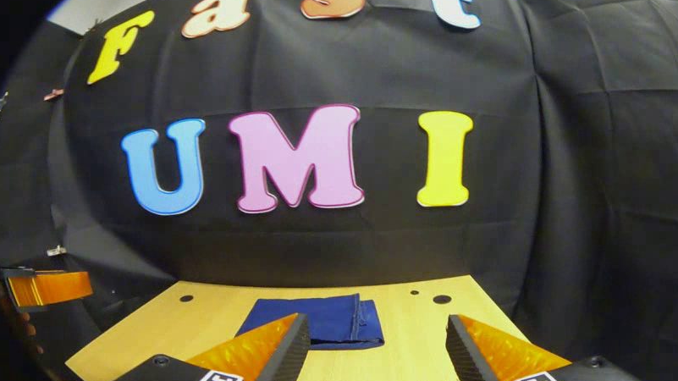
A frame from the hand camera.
Prompt: Which object lies further away from the lens, the point at x=367, y=274 or the point at x=364, y=35?
Response: Measured from the camera, the farther of the point at x=367, y=274 and the point at x=364, y=35 is the point at x=367, y=274.

Prompt: Which object lies further away from the lens, the point at x=264, y=107 or the point at x=479, y=332?
Response: Measured from the camera, the farther of the point at x=264, y=107 and the point at x=479, y=332 is the point at x=264, y=107.

Prompt: Which object lies further away from the lens, the jeans near x=333, y=319 or the point at x=200, y=131?
Response: Measured from the camera, the farther of the jeans near x=333, y=319 and the point at x=200, y=131 is the point at x=200, y=131.

Prompt: Distance from the point at x=264, y=107 to the jeans near x=333, y=319? (in millimeters)
Response: The 3D distance between the jeans near x=333, y=319 and the point at x=264, y=107 comes to 691 mm.

